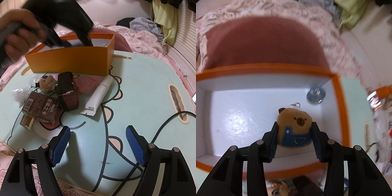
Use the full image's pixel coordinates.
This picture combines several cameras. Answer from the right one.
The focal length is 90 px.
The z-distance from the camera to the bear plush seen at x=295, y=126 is 10 centimeters.
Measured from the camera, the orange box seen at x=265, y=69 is 11 centimeters away.
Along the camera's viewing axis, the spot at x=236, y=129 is 13 centimeters out.
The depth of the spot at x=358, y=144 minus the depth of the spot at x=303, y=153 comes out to 4 centimeters.
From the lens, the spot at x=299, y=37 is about 15 centimeters away.
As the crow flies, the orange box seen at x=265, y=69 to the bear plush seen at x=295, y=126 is 8 centimeters.
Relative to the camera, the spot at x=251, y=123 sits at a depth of 14 centimeters.
